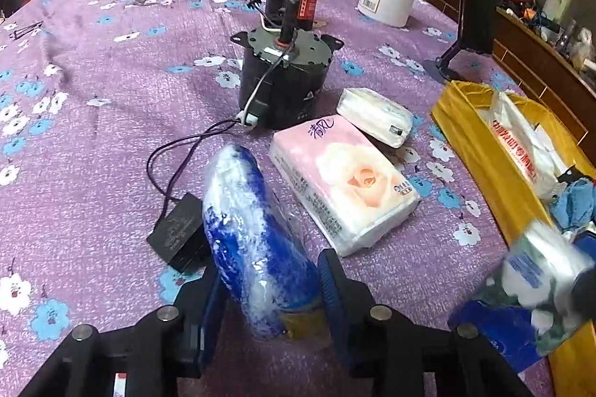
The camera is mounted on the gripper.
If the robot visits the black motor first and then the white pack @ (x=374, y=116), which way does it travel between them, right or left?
right
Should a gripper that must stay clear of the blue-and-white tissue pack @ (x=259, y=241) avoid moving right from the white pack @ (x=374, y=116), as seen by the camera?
no
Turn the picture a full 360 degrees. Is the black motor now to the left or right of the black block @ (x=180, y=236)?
right
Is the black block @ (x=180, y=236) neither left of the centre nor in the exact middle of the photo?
no
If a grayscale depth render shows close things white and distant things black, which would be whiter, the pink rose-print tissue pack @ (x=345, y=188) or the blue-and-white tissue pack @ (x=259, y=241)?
the blue-and-white tissue pack
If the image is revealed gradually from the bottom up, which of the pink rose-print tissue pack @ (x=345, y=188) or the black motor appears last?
the black motor
